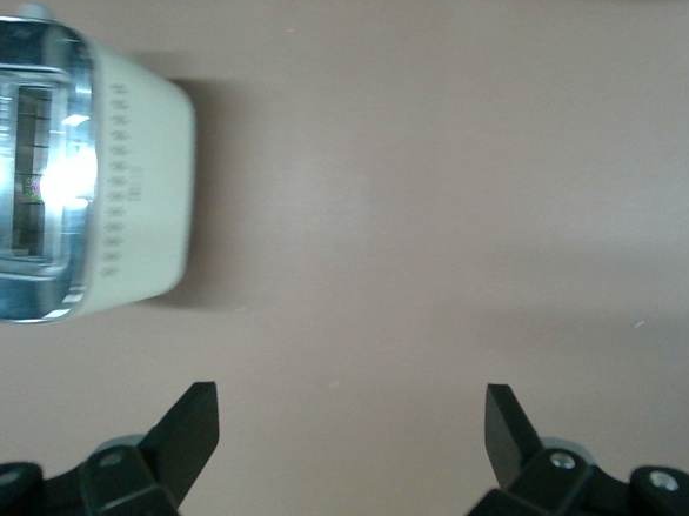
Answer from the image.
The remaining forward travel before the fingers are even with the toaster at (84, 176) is 210 millimeters.
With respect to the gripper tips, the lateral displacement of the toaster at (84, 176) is 229 millimeters left.
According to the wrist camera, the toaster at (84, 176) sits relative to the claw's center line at 94 millimeters up.
